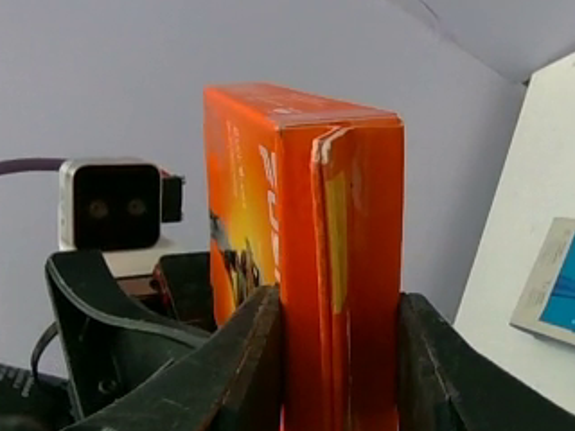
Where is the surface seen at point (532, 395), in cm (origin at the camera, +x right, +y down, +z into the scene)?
(3.0, 2.2, 8.6)

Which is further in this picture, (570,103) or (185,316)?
(570,103)

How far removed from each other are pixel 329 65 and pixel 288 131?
29.90 inches

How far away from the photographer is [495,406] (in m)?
0.08

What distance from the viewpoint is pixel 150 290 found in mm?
313

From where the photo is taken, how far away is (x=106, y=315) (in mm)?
257

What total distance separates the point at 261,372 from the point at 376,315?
0.117 feet

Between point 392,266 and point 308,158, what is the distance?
0.085 feet

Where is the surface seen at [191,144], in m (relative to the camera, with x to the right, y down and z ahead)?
(-0.105, -0.079, 0.797)

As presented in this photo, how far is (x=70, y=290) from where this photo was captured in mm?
272

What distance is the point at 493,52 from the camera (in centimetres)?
91.3

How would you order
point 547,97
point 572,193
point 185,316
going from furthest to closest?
1. point 547,97
2. point 572,193
3. point 185,316

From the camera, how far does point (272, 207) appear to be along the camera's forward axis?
0.14 meters

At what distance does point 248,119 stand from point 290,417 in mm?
66

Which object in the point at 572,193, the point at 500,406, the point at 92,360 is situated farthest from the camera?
the point at 572,193

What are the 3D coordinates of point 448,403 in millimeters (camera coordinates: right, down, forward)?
(19, 23, 84)

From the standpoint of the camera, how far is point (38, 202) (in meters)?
0.74

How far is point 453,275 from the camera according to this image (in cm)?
88.1

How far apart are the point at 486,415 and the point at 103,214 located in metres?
0.28

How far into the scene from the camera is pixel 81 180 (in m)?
0.33

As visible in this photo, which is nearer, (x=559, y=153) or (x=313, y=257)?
(x=313, y=257)

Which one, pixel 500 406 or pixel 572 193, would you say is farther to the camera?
pixel 572 193

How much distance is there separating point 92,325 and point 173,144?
20.98 inches
